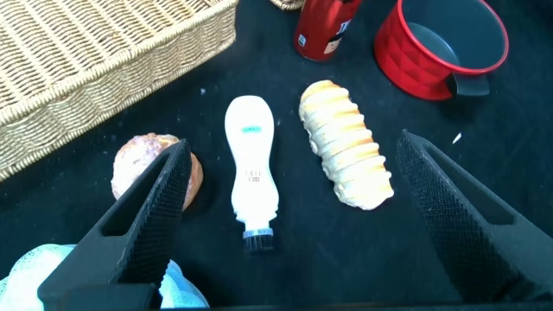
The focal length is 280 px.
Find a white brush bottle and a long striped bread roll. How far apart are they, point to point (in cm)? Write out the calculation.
White brush bottle: at (248, 117), depth ≈ 27.1 cm
Long striped bread roll: at (340, 137), depth ≈ 28.0 cm
Offset in the image plane ≈ 9.4 cm
Depth offset = 28.0 - 27.1 = 0.9 cm
Straight-line distance = sqrt(offset in the image plane^2 + depth offset^2) = sqrt(9.4^2 + 0.9^2) = 9.4 cm
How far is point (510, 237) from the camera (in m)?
0.07
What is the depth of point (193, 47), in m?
0.30
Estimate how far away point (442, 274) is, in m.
0.28
